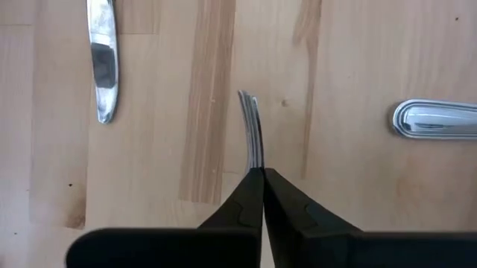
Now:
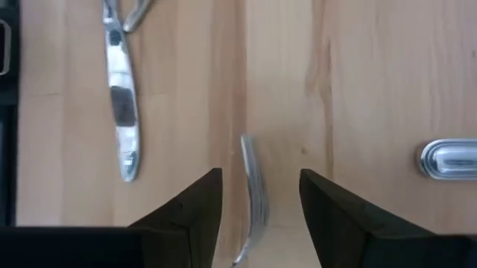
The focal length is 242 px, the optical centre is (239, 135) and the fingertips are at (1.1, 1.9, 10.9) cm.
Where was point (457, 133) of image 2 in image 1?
[429, 94]
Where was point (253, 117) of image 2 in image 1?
[237, 70]
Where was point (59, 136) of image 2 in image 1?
[30, 76]
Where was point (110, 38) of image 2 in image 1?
out of view
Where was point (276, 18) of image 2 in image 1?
out of view
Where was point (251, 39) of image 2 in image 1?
out of view
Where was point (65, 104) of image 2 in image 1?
[38, 41]
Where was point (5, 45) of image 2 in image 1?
out of view
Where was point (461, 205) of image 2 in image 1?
[422, 162]
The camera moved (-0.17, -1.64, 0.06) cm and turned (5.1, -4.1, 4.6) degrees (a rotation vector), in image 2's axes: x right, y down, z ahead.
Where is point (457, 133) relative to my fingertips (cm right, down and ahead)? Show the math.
Same point in image 1: (429, 94)
Lens distortion: small
Corrected for the turn = (429, 94) rotated by (-5.1, 4.1, -4.6) degrees = (452, 98)
Parallax in y = 98 - 133 = -35 px
Pixels from centre = 98 - 135 = -37 px
Depth = (focal length * move down - pixels from centre * move ahead) / parallax = (242 * (-1.64) - (-37) * 0.06) / (-35) = (-396.88 - (-2.22)) / (-35) = -394.66 / (-35) = 11.3 cm
Right of the camera ~ 10.4 cm
Down from the camera ~ -0.1 cm
Offset = (right, down, depth) - fingertips = (10.4, -0.1, 11.3) - (1.1, 1.9, 10.9) = (9.3, -2.0, 0.4) cm
If I closed now, would that point be between the fingertips? no
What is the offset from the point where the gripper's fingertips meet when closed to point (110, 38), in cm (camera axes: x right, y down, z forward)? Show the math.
Same point in image 1: out of view, so can't triangulate
Estimated depth ~ 16.2 cm
Right of the camera = (x - centre x) * depth / focal length = (110 - 239) * 16.2 / 242 = -8.6 cm
Down from the camera = (y - centre y) * depth / focal length = (38 - 135) * 16.2 / 242 = -6.5 cm
Offset = (right, down, depth) - fingertips = (-8.6, -6.5, 16.2) - (1.1, 1.9, 10.9) = (-9.7, -8.4, 5.3) cm
If I closed now, would that point be between the fingertips? no
